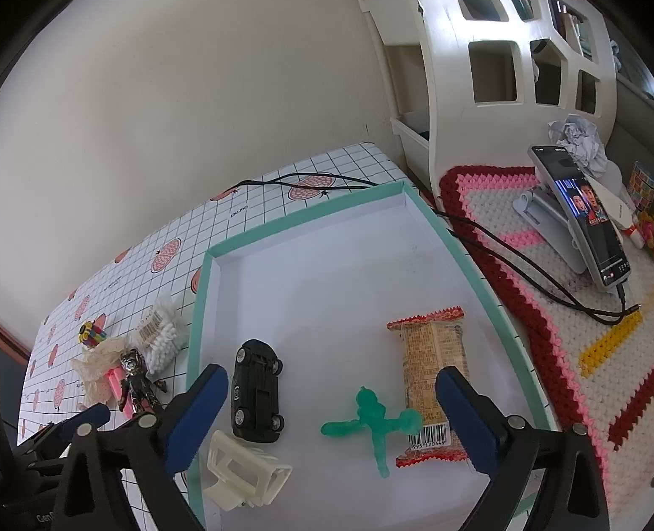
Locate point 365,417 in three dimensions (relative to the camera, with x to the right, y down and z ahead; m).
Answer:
(0.023, 0.090, 0.134)

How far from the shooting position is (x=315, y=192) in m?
0.34

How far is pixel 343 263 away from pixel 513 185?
0.23 meters

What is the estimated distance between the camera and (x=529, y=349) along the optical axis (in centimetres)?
14.3

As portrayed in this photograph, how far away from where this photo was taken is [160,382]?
20.1 centimetres

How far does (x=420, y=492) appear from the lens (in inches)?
4.03

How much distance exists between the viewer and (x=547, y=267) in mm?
185

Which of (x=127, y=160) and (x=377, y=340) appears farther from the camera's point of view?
(x=127, y=160)

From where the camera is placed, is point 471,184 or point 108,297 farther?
point 108,297

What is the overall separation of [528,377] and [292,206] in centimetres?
31.2

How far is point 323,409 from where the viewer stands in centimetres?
15.7

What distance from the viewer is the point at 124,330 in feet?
0.93

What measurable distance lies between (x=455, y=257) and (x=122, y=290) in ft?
1.63

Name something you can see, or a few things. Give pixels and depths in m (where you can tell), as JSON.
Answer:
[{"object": "black cable", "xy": [543, 274]}, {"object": "snack packet", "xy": [434, 373]}, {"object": "cotton swab bag", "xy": [160, 335], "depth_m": 0.211}, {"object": "crocheted mat", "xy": [536, 331], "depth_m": 0.146}, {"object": "shallow teal-rimmed box", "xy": [200, 305], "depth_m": 0.225}, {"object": "stand", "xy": [548, 230], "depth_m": 0.201}]

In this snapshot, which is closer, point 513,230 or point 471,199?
point 513,230

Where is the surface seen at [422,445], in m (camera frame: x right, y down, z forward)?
(0.050, 0.092, 0.104)

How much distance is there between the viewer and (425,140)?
1.118ft

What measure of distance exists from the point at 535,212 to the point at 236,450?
35.1 cm
